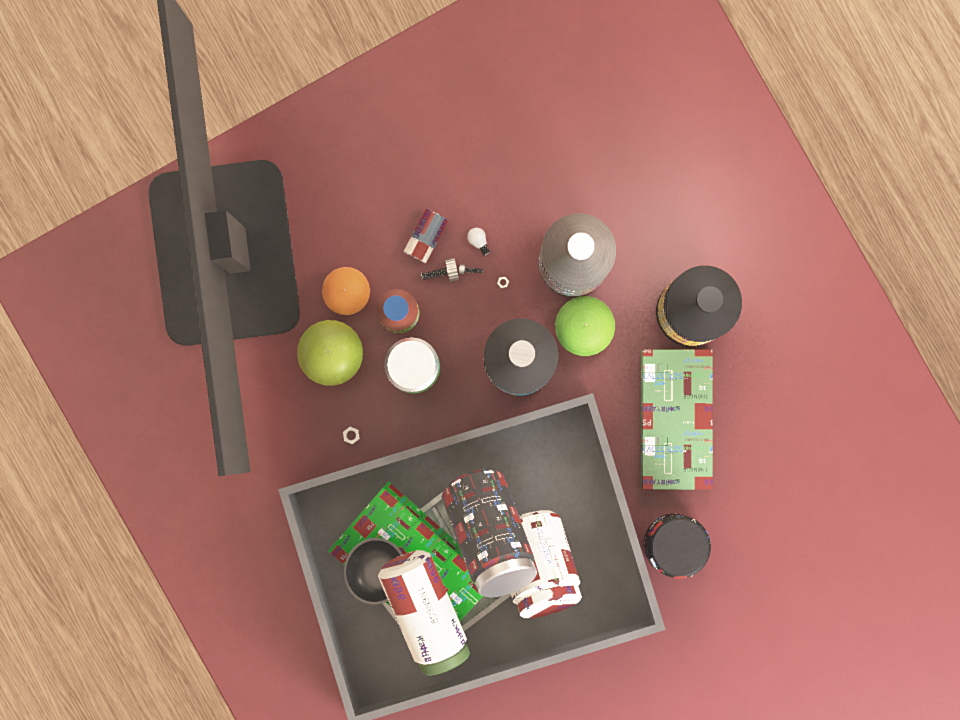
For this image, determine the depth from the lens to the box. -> Maybe 358 centimetres.
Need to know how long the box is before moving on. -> Approximately 17 centimetres.
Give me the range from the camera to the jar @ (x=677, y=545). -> It's roughly 350 centimetres from the lens.
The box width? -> That'd be about 9 centimetres.
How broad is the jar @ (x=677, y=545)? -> Approximately 8 centimetres.
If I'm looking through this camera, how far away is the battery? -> 359 centimetres.
